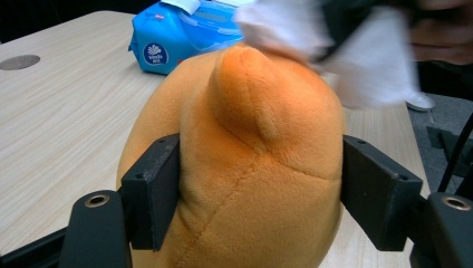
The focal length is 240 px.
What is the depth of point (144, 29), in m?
0.289
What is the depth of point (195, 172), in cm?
7.9
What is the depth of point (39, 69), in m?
0.330
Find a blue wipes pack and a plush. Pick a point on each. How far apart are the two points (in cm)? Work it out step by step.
Blue wipes pack: pixel (176, 35), depth ≈ 28.4 cm
Plush: pixel (250, 106), depth ≈ 6.9 cm
Gap in the image plane ≈ 13.1 cm
Depth gap = 28.4 − 6.9 = 21.5 cm
Straight-line distance = √(gap in the image plane² + depth gap²) = √(13.1² + 21.5²) = 25.2 cm
